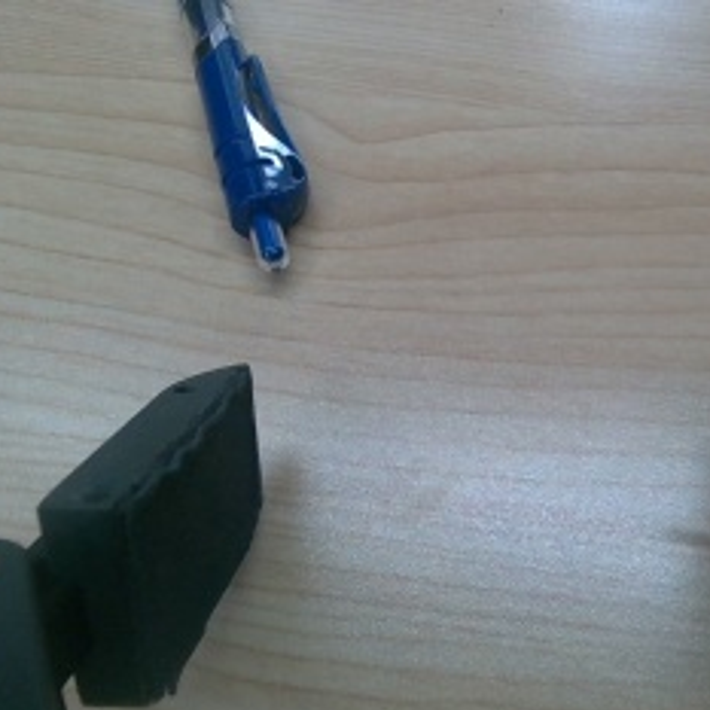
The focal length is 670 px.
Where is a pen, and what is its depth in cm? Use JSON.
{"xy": [245, 138], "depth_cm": 12.9}
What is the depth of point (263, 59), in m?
0.154
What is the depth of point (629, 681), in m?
0.093
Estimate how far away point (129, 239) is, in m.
0.128
